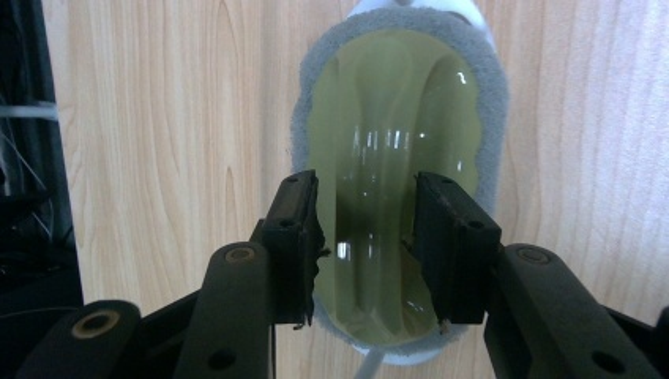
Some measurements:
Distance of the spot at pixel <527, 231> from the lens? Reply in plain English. I'd say 15.2 cm.
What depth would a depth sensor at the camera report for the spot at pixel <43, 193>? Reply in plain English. Approximately 133.7 cm.
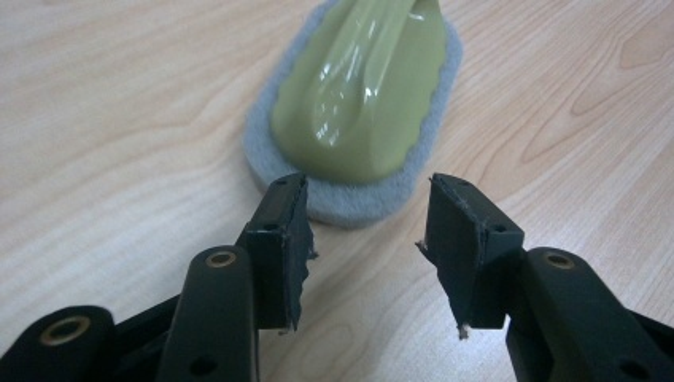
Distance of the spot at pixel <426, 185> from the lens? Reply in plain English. I'd say 16.6 cm.
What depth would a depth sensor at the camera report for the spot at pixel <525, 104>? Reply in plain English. Approximately 19.2 cm.
